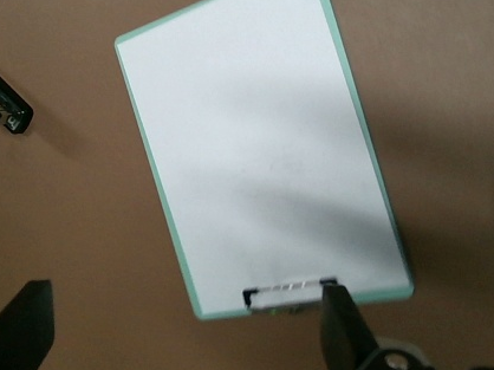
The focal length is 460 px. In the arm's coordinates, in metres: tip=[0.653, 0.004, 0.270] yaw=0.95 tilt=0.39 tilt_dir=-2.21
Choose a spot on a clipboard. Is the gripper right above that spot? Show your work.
Clipboard: pixel (240, 84)
Spot straight below the gripper: (321, 163)
Error right in the image ≈ -0.078 m
Error up in the image ≈ 0.071 m
Image right, in the arm's axes = (cos(yaw), sin(yaw)) = (cos(0.95), sin(0.95)) = (0.582, 0.813)
Image up, in the arm's axes = (-sin(yaw), cos(yaw)) = (-0.813, 0.582)
Move = error right × image right + error up × image up = -0.078 × (0.582, 0.813) + 0.071 × (-0.813, 0.582) = (-0.103, -0.022) m
Goal = tip + move = (0.653, 0.004) + (-0.103, -0.022) = (0.550, -0.018) m
Length of the move = √((-0.103)² + (-0.022)²) = 0.105 m
Lined up (within 0.02 m)? 0.105 ≥ 0.02, so no
